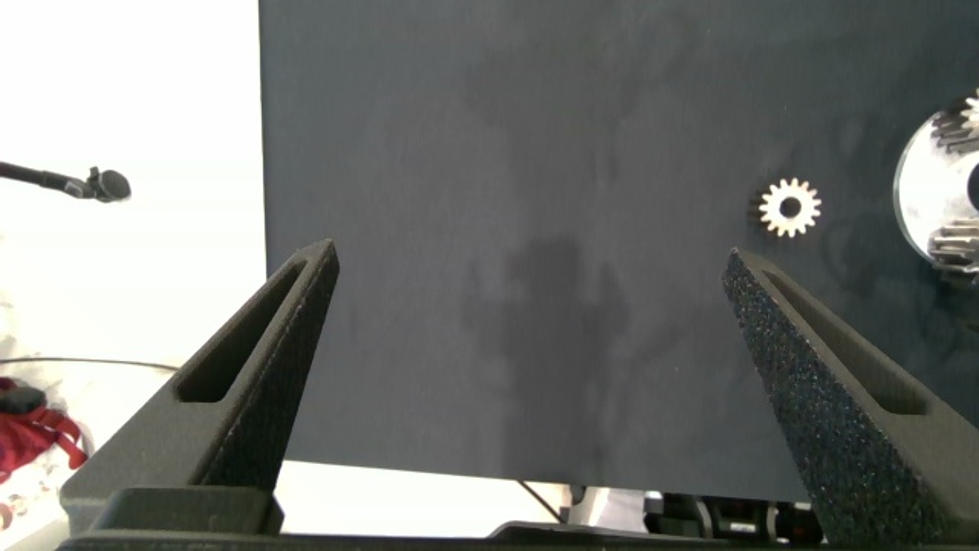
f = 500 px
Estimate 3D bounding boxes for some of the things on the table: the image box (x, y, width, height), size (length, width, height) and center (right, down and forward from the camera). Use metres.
- small metal gear: [759, 178, 62, 59], [0.041, 0.040, 0.026], [0.221, -0.051, 0.373] m

